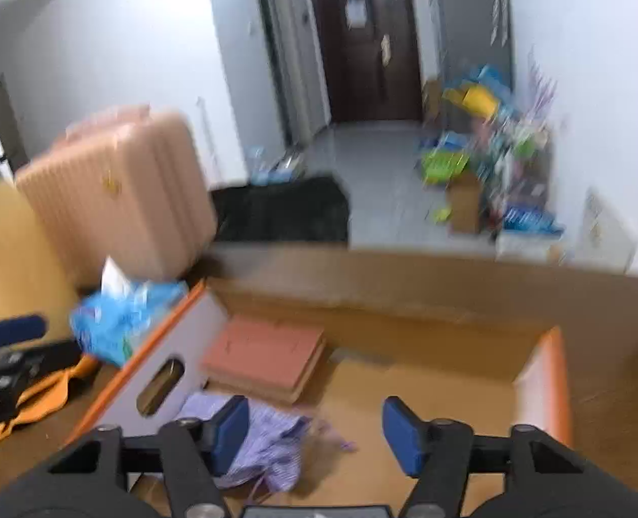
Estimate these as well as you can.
depth of the spot at pixel <43, 65> - 255.0 cm
the spot at pixel <311, 212> z-depth - 113.1 cm
distance camera to the spot at pixel <338, 448> - 26.8 cm
nearer the camera, the spot at pixel <295, 132> or the spot at pixel <617, 376> - the spot at pixel <617, 376>
point-to-point distance the spot at pixel <338, 448>–the spot at pixel <43, 65> - 409.6 cm
camera depth of the spot at pixel <200, 335> - 34.9 cm
the spot at pixel <341, 3> observed depth - 368.3 cm
